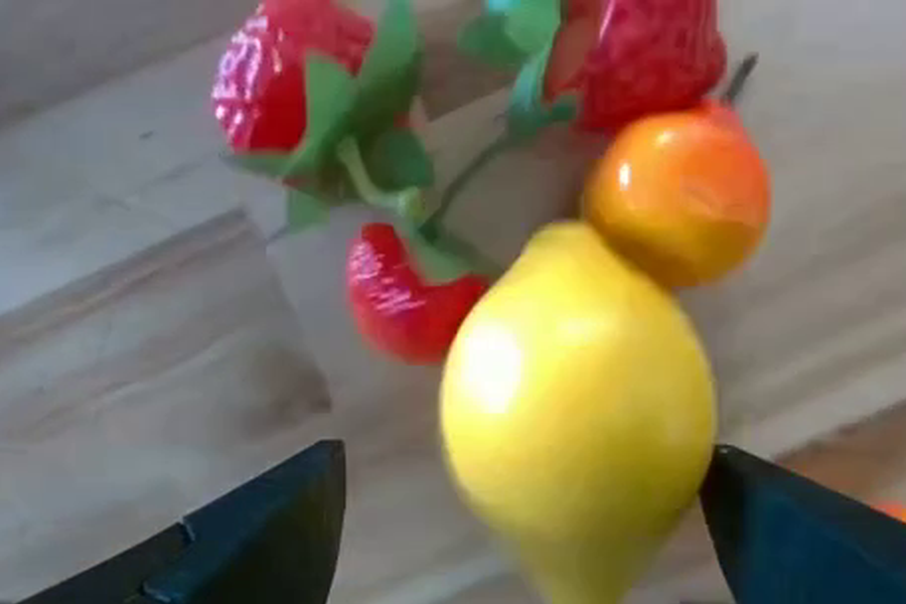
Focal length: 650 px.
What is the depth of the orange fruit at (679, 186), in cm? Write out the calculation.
Real size ≈ 2.8 cm
Endpoints: (623, 130), (748, 255)
Apparent size = √((748 − 623)² + (255 − 130)²) = 177 px
Depth = focal length × real size ÷ apparent size = 650 × 2.8 ÷ 177 = 10.3 cm
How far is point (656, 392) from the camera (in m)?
0.09
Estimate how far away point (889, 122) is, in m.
0.12
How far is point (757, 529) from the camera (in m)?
0.09
